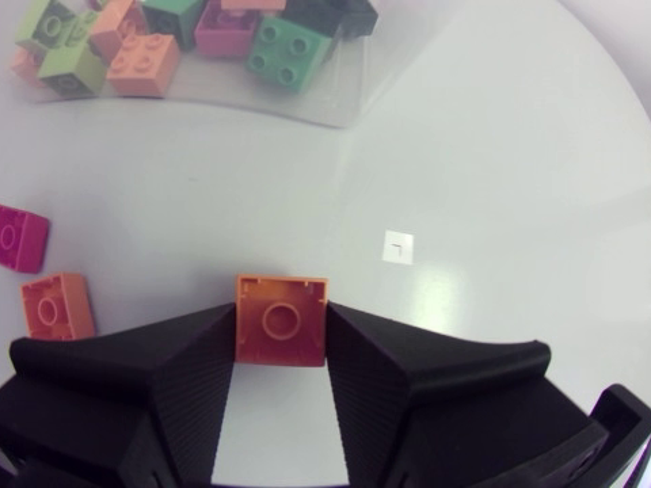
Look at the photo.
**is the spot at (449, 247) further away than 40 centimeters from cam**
No

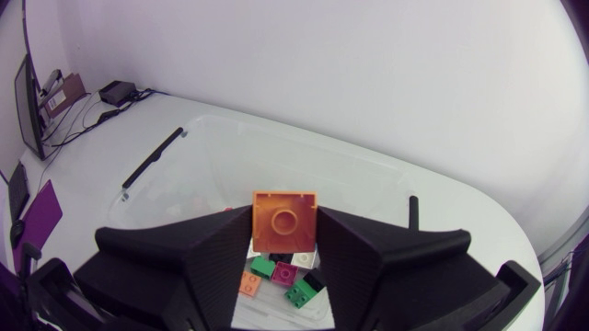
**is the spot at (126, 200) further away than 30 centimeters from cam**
No

